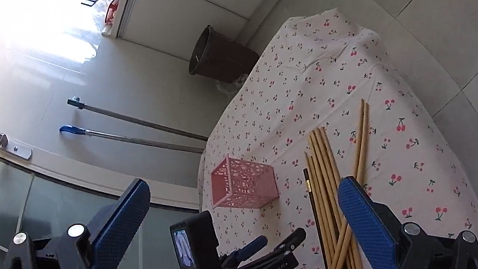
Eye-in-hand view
### Given that the dark bin seen at (x=218, y=57) won't move, must the cherry-print cloth seen at (x=310, y=79) go left or right to reach it?
1: left 2: right
1

### In this gripper camera view, is the dark bin seen at (x=218, y=57) too wide to fit between fingers that open to 10 centimeters?
1: No 2: Yes
2

### The cherry-print cloth seen at (x=310, y=79) is the goal; which way does the dark bin seen at (x=218, y=57) move relative to the camera: farther or closer?
1: farther 2: closer
2

### Depth relative to the camera, the pink perforated holder seen at (x=239, y=182) vs the dark bin seen at (x=218, y=57): closer or farther?
1: farther 2: closer
2

### In the image, does the pink perforated holder seen at (x=239, y=182) appear up or down from the dark bin seen at (x=218, y=57)?
1: up 2: down
2

### Is the cherry-print cloth seen at (x=310, y=79) down or up from the pink perforated holder seen at (x=239, y=182), going by the image?
1: up 2: down
1

